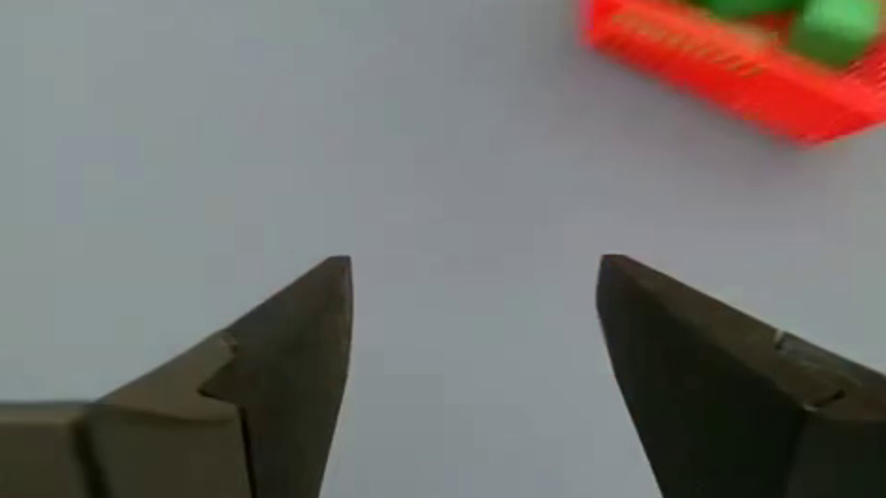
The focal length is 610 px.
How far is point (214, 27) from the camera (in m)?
0.325
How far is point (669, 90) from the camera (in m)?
0.305
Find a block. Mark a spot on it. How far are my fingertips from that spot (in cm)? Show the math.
Where the fingertips would meet: at (474, 278), depth: about 10.9 cm
Block: at (845, 21), depth: about 28.4 cm
Forward = object depth - fingertip depth = 28.4 - 10.9 = 17.5 cm
Right of the fingertips: about 19.3 cm
Down from the fingertips: about -9.2 cm
Distance = sqrt(forward^2 + right^2 + down^2) = sqrt(17.5^2 + 19.3^2 + (-9.2)^2) = 27.6 cm
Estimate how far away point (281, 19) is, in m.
0.326
